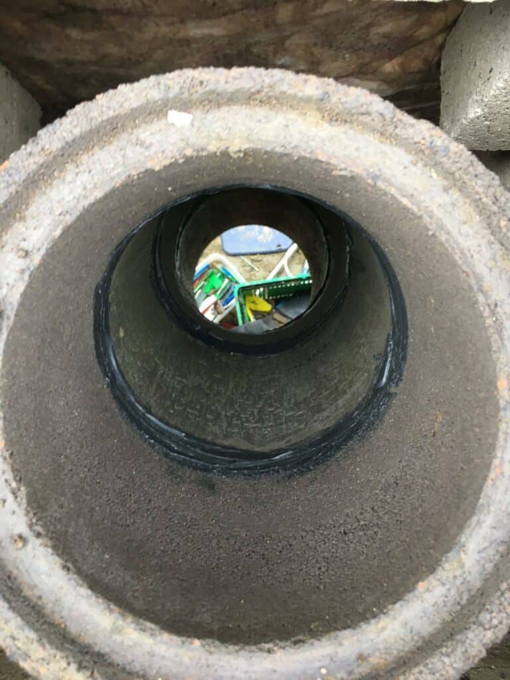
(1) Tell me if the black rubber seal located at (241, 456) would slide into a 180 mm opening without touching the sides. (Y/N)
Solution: N
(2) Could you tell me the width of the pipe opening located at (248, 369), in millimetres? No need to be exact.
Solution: About 322 mm.
